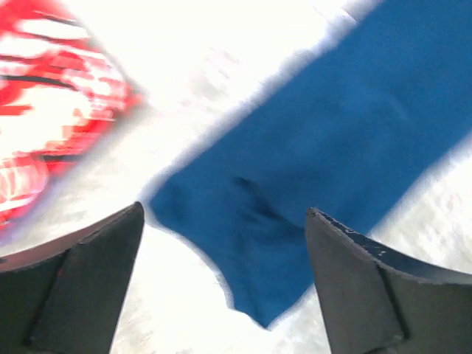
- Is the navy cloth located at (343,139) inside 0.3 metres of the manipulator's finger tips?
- yep
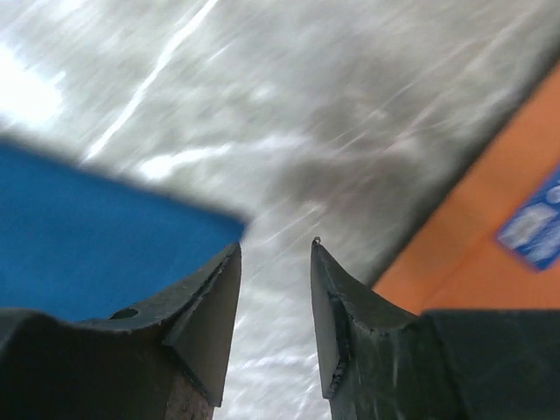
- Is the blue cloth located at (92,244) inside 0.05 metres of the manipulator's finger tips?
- nope
